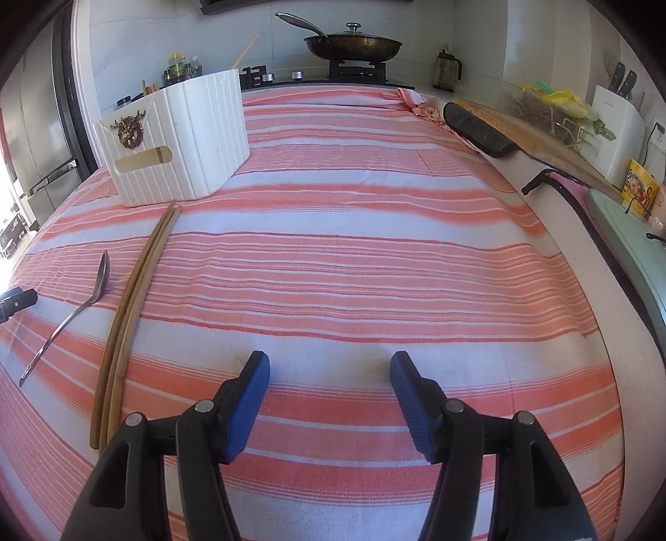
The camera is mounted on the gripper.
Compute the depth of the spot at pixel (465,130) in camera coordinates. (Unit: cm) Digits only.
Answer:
32.1
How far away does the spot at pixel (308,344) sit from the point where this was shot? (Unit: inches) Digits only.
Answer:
5.1
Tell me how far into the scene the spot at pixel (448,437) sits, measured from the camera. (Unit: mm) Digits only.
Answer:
60
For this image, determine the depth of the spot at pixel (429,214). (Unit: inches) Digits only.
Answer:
7.8
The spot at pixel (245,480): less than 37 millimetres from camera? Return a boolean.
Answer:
false
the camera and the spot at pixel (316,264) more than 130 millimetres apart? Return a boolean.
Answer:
true
